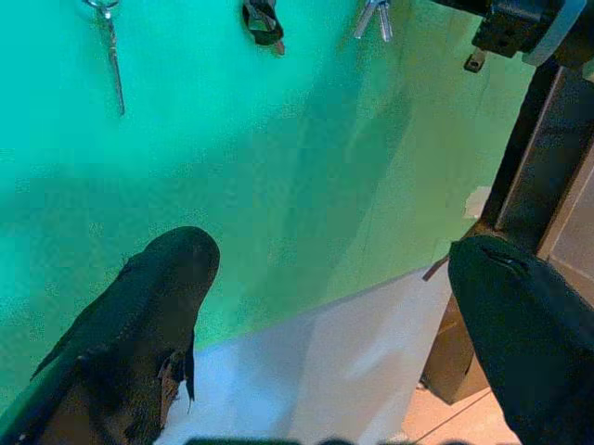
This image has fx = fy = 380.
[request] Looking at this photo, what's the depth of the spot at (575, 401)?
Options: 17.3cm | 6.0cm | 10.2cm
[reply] 6.0cm
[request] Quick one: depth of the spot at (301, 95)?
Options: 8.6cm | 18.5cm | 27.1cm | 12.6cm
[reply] 27.1cm
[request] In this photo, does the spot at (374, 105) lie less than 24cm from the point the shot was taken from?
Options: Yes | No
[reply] No
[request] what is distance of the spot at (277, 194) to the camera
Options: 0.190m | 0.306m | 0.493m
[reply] 0.306m
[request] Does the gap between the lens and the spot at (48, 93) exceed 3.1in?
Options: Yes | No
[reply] Yes
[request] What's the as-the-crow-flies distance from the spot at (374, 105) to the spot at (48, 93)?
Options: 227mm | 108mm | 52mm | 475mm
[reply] 227mm
